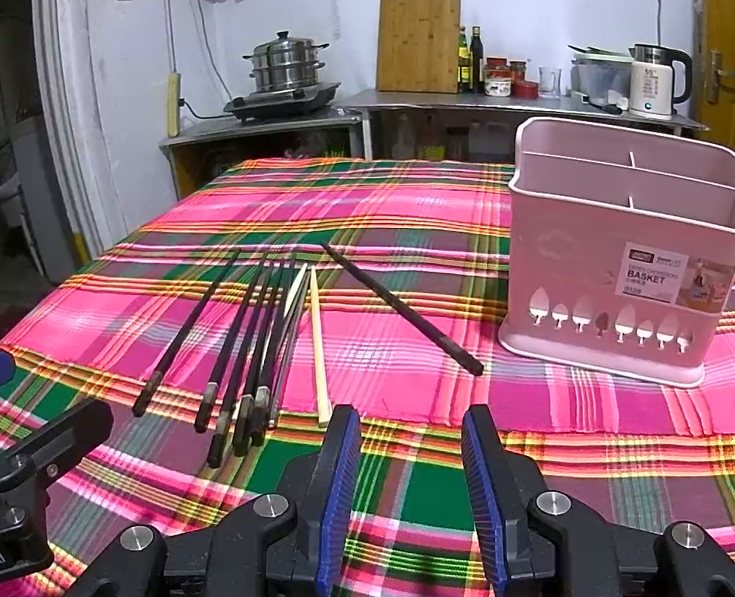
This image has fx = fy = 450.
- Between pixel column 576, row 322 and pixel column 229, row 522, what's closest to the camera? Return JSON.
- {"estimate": "pixel column 229, row 522"}
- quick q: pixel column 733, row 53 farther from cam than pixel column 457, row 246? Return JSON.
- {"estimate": true}
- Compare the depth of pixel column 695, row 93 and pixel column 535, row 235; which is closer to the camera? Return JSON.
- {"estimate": "pixel column 535, row 235"}
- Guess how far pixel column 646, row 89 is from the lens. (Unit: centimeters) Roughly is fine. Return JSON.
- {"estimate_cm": 106}
